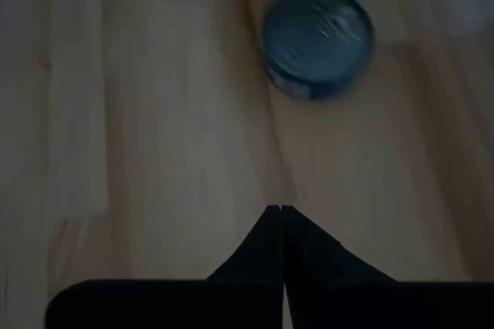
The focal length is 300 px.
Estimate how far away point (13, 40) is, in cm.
26.5
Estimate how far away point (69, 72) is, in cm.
25.5
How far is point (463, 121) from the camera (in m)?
0.24
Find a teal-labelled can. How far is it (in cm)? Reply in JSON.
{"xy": [317, 31], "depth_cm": 22.5}
